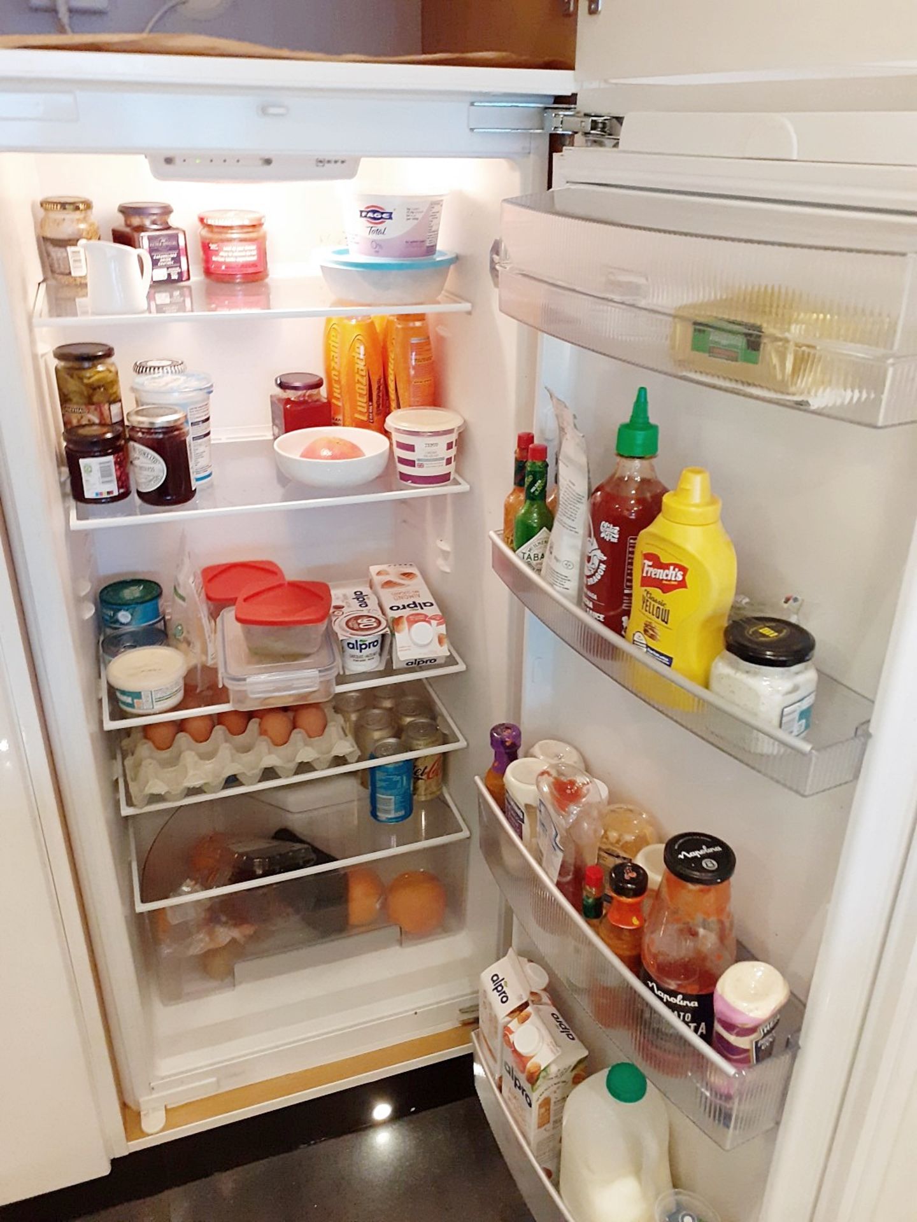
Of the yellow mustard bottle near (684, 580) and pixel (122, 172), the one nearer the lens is the yellow mustard bottle near (684, 580).
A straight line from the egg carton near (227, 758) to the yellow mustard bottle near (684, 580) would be 0.8 m long.
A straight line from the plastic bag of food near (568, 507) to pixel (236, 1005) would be 0.9 m long.
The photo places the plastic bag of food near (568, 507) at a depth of 1.2 m.
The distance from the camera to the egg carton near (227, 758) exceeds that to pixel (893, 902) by 0.7 m.
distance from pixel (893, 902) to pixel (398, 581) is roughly 0.9 m
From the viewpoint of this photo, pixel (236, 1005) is 1.8 m away.
